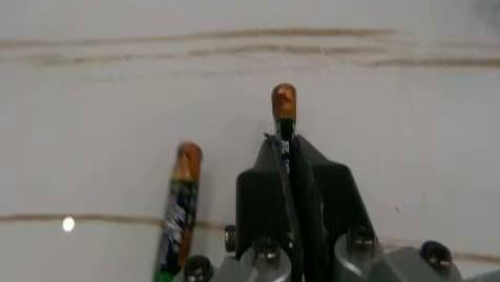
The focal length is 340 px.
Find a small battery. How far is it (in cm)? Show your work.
Location: (183, 196)
Opposite edges: (166, 211), (195, 216)
Span in pixels = sqrt((195 - 166)^2 + (216 - 211)^2) = 29 px
Real span: about 1.0 cm
Distance = focal length * real span / span in pixels = 340 * 1.0 / 29 = 11.7 cm
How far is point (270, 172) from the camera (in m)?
0.110
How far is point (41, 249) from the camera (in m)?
0.118
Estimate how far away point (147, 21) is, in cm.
17.8
